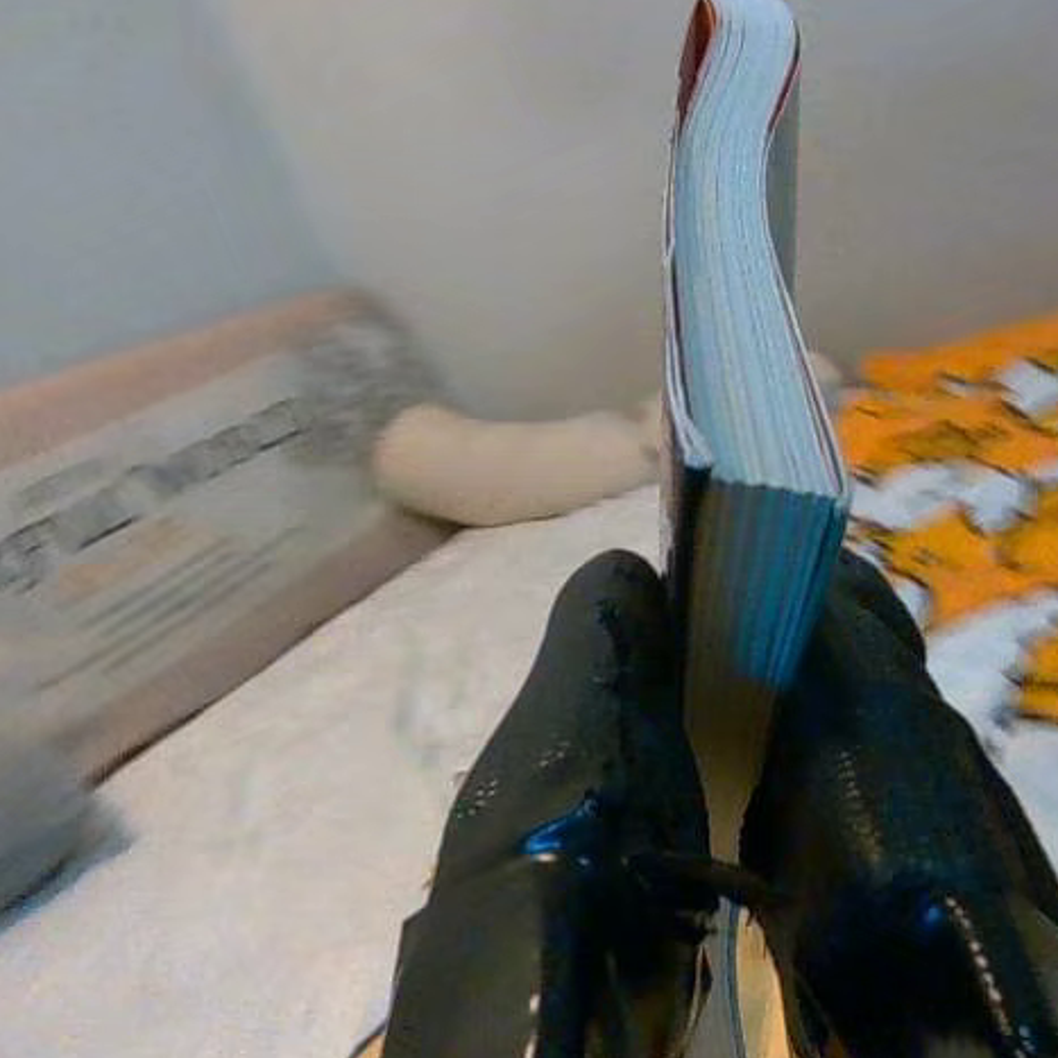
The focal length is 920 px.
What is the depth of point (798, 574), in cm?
6.5
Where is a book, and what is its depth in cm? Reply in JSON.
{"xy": [757, 492], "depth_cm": 6.3}
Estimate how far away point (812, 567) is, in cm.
6.5
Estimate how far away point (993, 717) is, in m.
0.486
